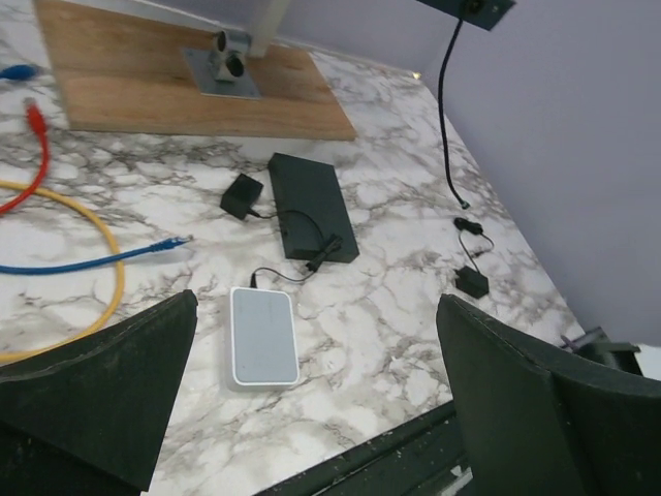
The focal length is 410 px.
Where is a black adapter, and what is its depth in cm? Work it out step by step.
Location: (244, 191)
Edge pixels: (229, 213), (252, 179)
Size in the image = √((252 − 229)² + (213 − 179)²) = 41 px
Physical size ≈ 5.2 cm
Depth = focal length × physical size ÷ size in the image = 410 × 5.2 ÷ 41 = 52.0 cm
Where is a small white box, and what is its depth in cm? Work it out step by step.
Location: (260, 350)
Edge pixels: (259, 289), (263, 390)
Size in the image = √((263 − 259)² + (390 − 289)²) = 101 px
Physical size ≈ 10.4 cm
Depth = focal length × physical size ÷ size in the image = 410 × 10.4 ÷ 101 = 42.2 cm
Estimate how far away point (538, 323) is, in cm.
71.5
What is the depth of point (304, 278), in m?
0.499
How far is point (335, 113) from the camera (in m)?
0.720
